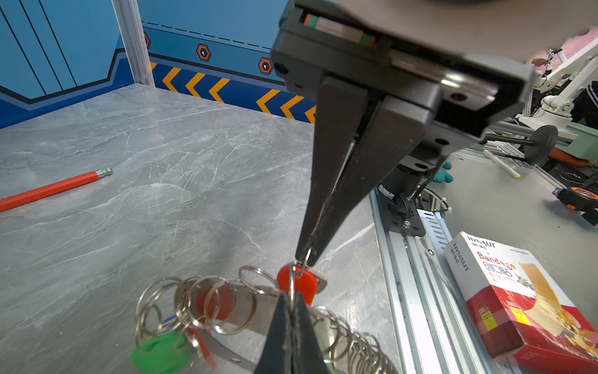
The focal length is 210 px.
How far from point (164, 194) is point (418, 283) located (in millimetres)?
396

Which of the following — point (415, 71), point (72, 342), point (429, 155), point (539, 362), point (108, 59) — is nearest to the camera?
point (415, 71)

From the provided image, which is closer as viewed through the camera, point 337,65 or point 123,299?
point 337,65

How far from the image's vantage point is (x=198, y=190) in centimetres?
34.9

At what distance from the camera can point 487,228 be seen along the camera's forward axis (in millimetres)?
398

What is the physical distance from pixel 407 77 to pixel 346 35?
2.9cm

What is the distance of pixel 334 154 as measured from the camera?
8.9 centimetres

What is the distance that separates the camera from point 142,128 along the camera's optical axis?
1.517ft

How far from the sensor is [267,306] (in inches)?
3.74

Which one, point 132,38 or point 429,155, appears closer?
point 429,155

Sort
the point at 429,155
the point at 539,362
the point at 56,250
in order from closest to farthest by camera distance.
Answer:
the point at 429,155 → the point at 539,362 → the point at 56,250

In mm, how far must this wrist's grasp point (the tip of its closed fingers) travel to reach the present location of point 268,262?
188

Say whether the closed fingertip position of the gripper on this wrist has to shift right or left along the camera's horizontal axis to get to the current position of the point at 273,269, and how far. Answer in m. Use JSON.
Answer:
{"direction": "left", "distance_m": 0.022}

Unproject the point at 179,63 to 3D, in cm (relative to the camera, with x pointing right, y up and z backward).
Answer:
(-35.6, 35.5, -66.9)

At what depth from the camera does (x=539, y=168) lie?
2.103 feet

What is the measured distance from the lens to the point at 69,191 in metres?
0.307

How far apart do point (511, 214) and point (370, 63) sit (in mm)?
576

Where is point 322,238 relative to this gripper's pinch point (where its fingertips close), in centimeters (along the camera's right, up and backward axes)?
(1.6, 2.6, -0.6)

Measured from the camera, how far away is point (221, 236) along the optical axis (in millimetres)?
291

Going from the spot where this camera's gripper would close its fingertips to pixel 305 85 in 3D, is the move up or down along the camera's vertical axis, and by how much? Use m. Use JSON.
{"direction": "up", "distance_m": 0.094}

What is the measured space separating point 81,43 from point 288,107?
1.796ft

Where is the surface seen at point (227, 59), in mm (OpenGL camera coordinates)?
(-193, 351, -637)

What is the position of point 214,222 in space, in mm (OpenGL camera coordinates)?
(-113, -55, -306)

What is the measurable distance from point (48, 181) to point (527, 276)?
67.4 centimetres

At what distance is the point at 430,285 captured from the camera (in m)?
0.288

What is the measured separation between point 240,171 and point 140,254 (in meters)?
0.199

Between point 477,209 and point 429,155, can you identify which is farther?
point 477,209
